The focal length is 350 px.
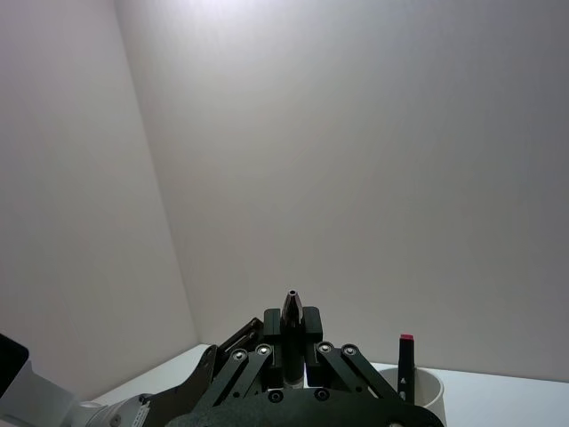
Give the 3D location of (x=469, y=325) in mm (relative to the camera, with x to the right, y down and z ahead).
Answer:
(281, 167, 520)

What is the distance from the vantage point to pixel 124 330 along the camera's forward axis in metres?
0.838

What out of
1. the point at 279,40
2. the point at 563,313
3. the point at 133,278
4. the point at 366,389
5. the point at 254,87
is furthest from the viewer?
the point at 133,278

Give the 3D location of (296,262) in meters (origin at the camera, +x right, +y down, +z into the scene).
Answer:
(0.029, 0.100, 0.714)

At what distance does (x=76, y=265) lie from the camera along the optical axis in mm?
781

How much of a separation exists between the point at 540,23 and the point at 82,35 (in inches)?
37.44

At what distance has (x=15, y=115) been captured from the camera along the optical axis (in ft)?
2.417

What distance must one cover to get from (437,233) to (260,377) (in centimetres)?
46.0

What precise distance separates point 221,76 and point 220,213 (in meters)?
0.309

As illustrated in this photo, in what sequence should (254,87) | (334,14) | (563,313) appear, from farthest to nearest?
(254,87) → (334,14) → (563,313)

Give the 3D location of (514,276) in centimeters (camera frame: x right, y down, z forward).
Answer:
(31.5, 8.5, 47.2)

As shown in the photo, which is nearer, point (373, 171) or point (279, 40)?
point (373, 171)

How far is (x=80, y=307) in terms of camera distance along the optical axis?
30.50 inches

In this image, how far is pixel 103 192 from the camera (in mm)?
850

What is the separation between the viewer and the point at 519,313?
47.5 centimetres

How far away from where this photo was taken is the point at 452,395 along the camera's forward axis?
1.604 feet

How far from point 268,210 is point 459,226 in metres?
0.368

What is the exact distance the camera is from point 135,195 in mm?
910

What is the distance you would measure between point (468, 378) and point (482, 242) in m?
0.208

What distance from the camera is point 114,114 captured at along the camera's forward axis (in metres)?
0.899

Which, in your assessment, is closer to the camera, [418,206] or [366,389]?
[366,389]

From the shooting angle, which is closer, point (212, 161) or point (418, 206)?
point (418, 206)

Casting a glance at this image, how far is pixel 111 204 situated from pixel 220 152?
12.15 inches
